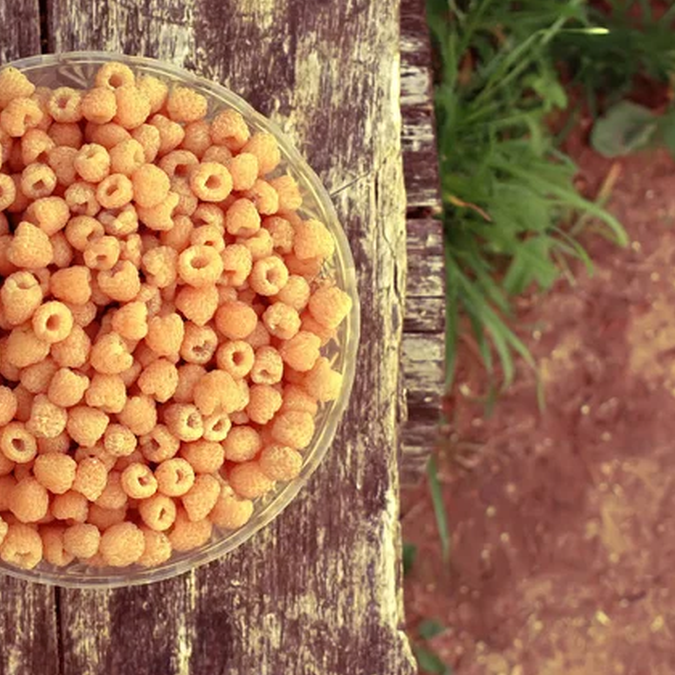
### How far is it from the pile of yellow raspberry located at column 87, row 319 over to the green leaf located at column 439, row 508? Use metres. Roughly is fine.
0.40 m

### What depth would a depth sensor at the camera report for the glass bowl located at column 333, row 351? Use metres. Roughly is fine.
0.70 m

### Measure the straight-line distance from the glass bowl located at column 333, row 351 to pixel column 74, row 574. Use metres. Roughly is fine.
0.15 m

